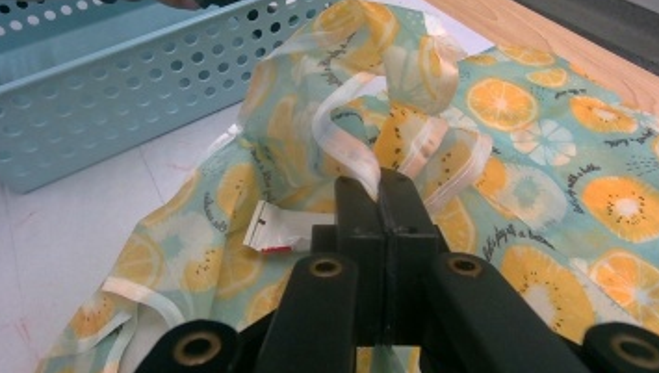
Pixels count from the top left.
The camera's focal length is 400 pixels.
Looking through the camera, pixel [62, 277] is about 0.242 metres away.
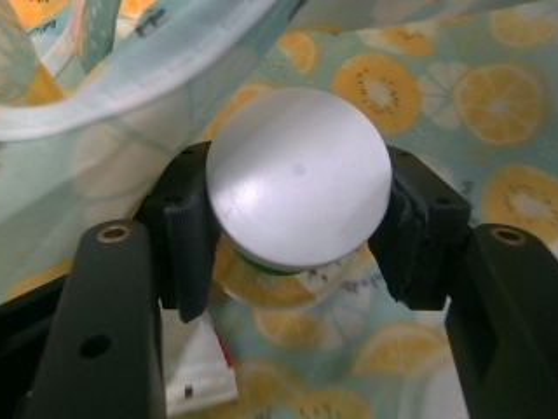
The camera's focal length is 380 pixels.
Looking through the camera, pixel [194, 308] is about 0.084 metres away.
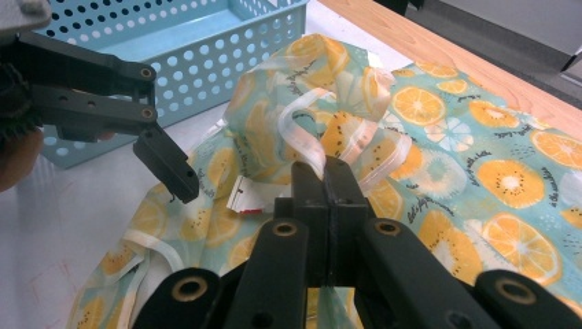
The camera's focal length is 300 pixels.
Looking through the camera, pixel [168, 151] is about 0.148 metres away.
